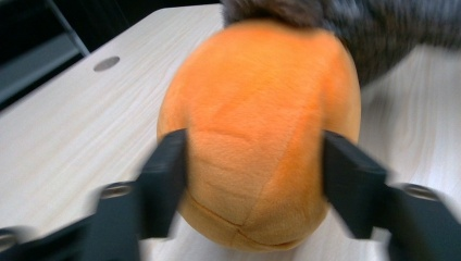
When you look at this picture and think about how far things are from the camera, which would you say is nearer, the orange plush toy or the grey fur? Reply in plain English.
Answer:
Of the two, the orange plush toy and the grey fur, the one nearest the camera is the orange plush toy.
What is the real-world size of the orange plush toy at its longest? Reply in plain English.
Answer:
In the real world, the longest dimension of the orange plush toy is about 0.102 m.
From this photo, how wide is the orange plush toy? Reply in plain English.
Answer:
The physical width of the orange plush toy comes out to 0.067 m.
Please give distance of the orange plush toy located at [263, 89] from the grey fur located at [379, 27]. Reply in plain English.
Answer:
Measured in 3D, the distance from the orange plush toy located at [263, 89] to the grey fur located at [379, 27] is 0.076 m.
